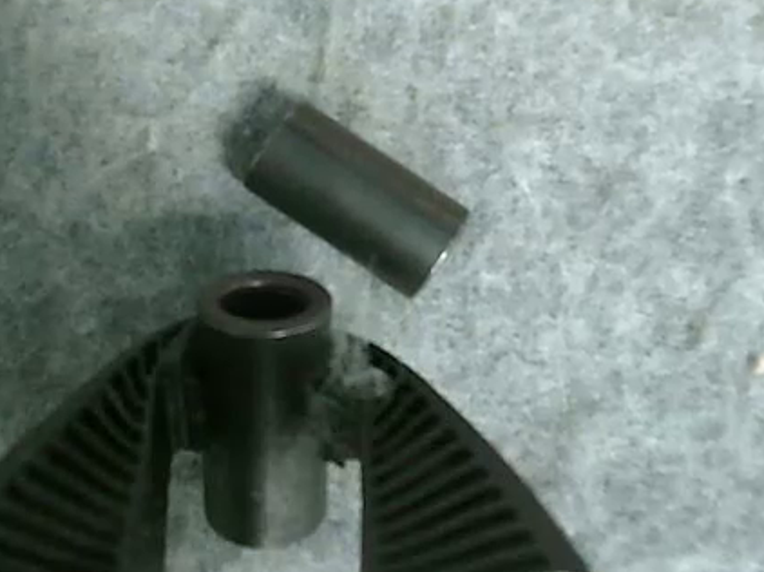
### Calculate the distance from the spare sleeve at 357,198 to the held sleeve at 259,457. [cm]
4 centimetres

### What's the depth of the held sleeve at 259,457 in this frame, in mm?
106 millimetres

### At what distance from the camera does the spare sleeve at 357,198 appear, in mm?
125 millimetres

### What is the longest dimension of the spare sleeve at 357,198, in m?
0.03 metres

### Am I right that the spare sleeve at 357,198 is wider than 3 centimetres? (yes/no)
no

